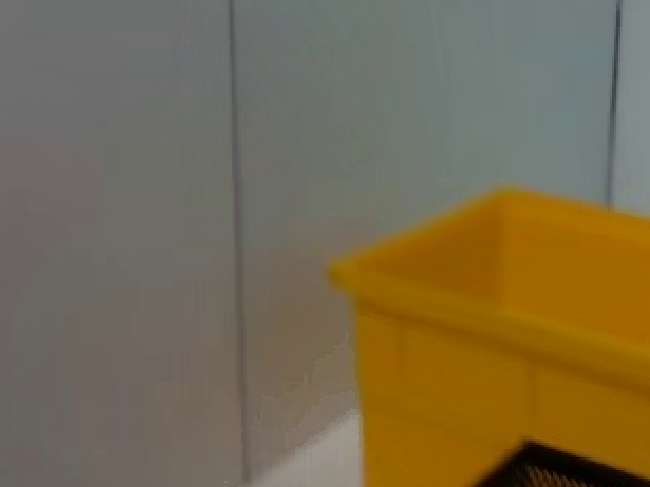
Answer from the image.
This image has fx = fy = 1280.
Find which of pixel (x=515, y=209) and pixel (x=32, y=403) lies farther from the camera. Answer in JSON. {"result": "pixel (x=515, y=209)"}
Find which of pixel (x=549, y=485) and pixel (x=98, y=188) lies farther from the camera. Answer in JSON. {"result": "pixel (x=98, y=188)"}
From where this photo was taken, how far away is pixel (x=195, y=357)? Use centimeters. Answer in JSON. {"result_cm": 56.2}
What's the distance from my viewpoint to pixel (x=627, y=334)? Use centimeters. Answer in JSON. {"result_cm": 60.3}
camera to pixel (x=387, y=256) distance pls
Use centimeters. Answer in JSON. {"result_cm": 55.4}
